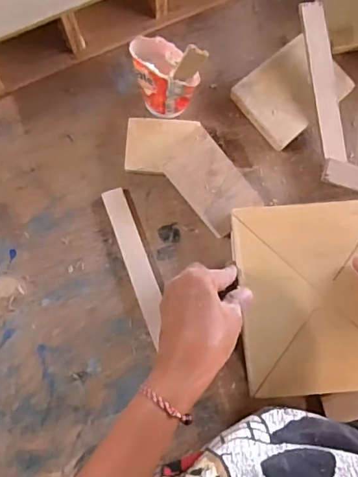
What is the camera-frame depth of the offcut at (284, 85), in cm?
47.8
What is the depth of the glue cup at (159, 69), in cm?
44.1
